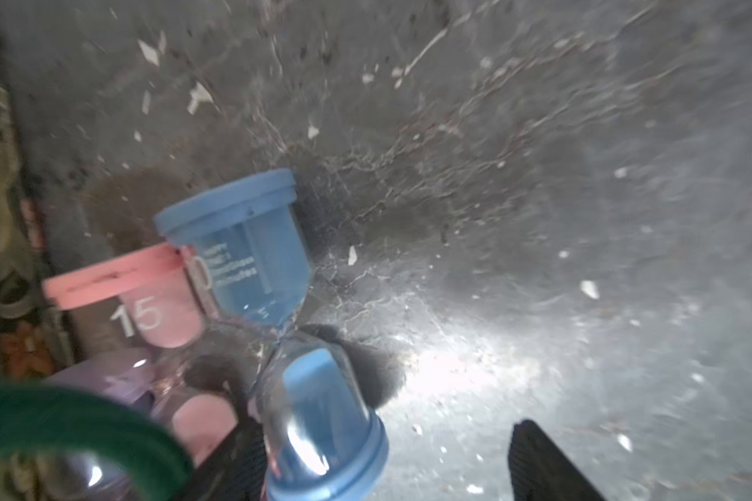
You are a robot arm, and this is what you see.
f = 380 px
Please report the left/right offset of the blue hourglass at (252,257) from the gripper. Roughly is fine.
44mm to the left.
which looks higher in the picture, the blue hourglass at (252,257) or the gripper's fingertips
The blue hourglass at (252,257).
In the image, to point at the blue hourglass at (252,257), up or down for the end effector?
Up.
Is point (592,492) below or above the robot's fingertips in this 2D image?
Below.
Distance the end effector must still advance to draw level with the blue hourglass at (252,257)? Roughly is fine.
35mm.
